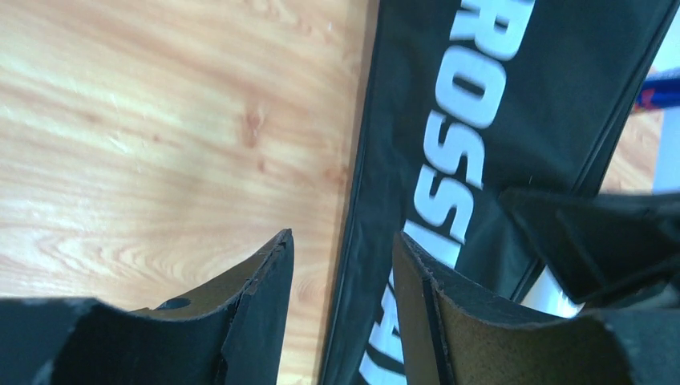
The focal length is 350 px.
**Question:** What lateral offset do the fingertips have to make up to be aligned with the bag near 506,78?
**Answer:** For the bag near 506,78: 10.7 centimeters right.

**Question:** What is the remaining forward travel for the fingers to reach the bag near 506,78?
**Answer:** 12.4 centimeters from the fingertips.

